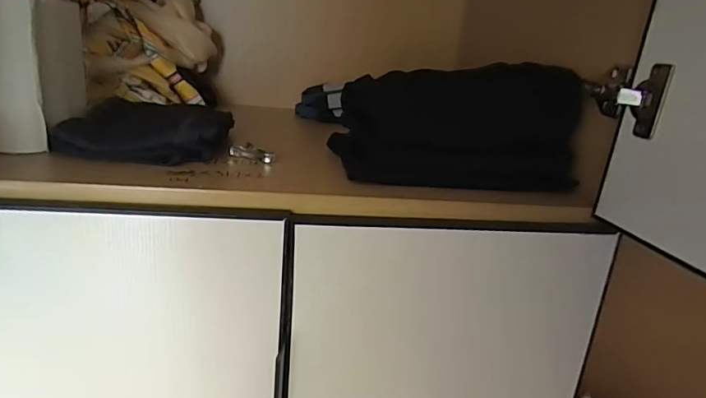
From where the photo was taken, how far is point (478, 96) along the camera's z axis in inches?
23.29

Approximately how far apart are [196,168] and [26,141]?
16.8 centimetres

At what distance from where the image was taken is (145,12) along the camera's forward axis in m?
0.73

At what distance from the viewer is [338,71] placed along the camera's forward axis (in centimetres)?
93.4

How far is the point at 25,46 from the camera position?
0.46 m

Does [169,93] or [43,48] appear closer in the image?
[43,48]

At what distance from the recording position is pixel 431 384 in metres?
0.71

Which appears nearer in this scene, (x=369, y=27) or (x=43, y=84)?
(x=43, y=84)

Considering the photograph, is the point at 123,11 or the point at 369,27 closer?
the point at 123,11

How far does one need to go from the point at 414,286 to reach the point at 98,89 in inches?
19.57

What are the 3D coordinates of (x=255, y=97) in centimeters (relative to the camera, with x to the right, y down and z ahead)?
(-18.2, -18.8, 91.9)

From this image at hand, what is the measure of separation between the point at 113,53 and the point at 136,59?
1.68 inches

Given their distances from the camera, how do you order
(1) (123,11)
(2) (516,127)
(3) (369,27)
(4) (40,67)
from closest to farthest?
1. (4) (40,67)
2. (2) (516,127)
3. (1) (123,11)
4. (3) (369,27)

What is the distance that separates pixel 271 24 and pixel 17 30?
0.50 metres

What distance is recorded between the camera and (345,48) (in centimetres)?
92.1

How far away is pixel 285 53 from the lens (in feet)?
3.00

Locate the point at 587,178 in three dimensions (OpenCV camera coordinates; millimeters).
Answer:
(250, -21, 534)

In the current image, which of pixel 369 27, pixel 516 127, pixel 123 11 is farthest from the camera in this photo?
pixel 369 27

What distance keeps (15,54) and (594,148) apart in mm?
583

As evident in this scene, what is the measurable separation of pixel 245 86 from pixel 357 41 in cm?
22.2

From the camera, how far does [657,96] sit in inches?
16.77

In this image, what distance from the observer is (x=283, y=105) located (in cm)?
91.6

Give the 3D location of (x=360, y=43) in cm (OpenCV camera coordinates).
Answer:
(1.3, -28.6, 91.6)
